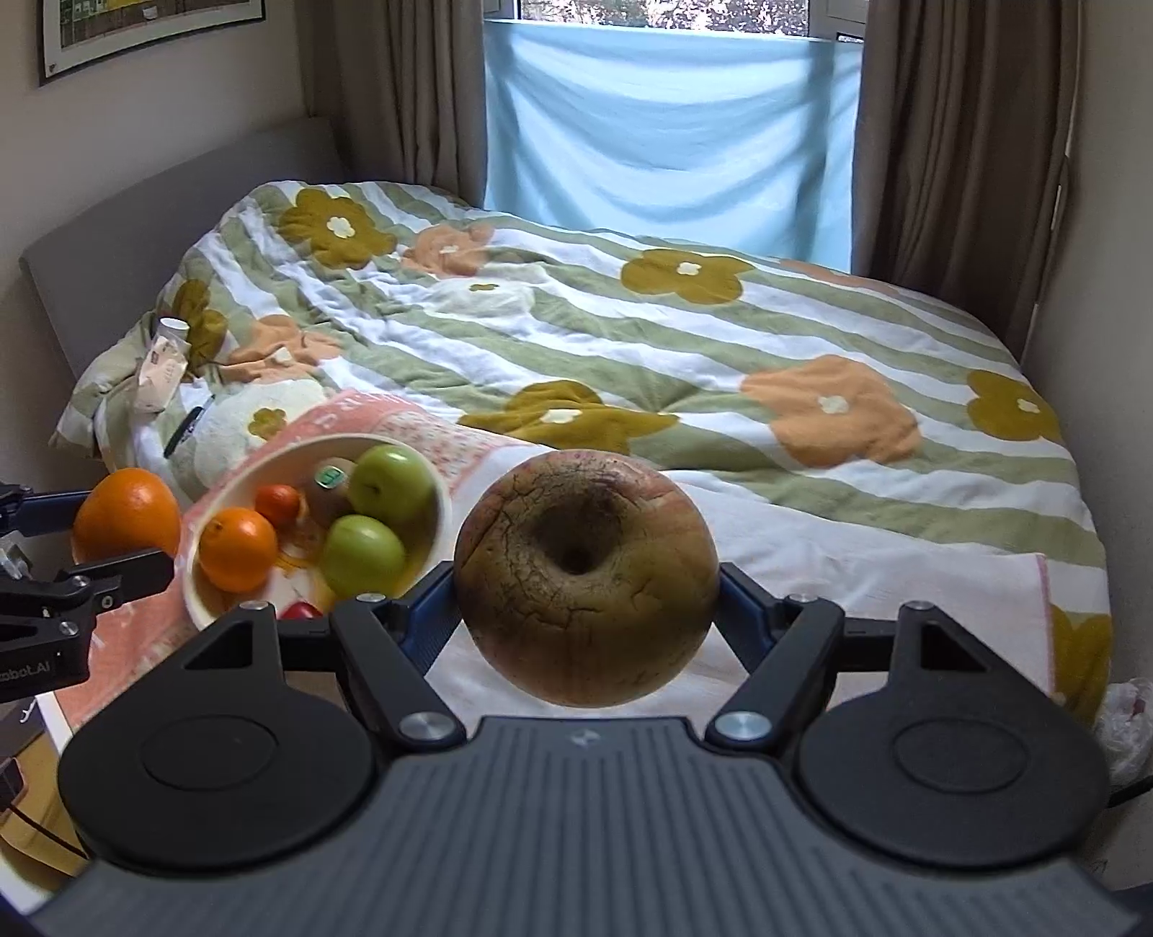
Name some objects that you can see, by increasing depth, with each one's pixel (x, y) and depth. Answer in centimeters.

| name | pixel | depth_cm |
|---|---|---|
| green apple | [361, 554] | 28.3 |
| green apple | [390, 484] | 31.5 |
| white bowl | [295, 577] | 31.9 |
| brown kiwi | [326, 490] | 33.5 |
| small red tomato | [280, 504] | 33.6 |
| floral striped blanket | [824, 393] | 76.5 |
| small plastic bottle | [162, 369] | 79.7 |
| light blue cloth | [735, 141] | 125.9 |
| brown curtain | [400, 83] | 126.0 |

